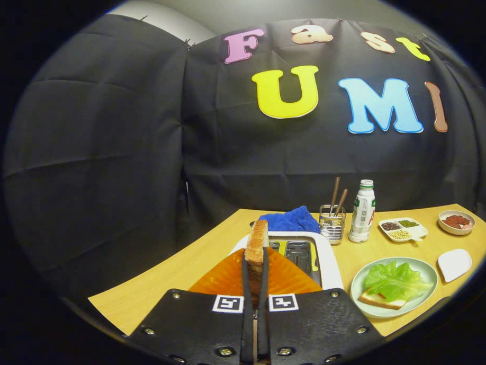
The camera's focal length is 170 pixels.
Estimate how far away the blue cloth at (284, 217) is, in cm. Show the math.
True size ≈ 16.9 cm
Edge pixels: (260, 217), (315, 219)
Apparent size = √((315 - 260)² + (219 - 217)²) = 55 px
Depth = focal length · true size / apparent size = 170 · 16.9 / 55 = 52.2 cm
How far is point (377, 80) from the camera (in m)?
0.497
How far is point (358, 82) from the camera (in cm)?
54.6
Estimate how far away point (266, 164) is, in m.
0.779
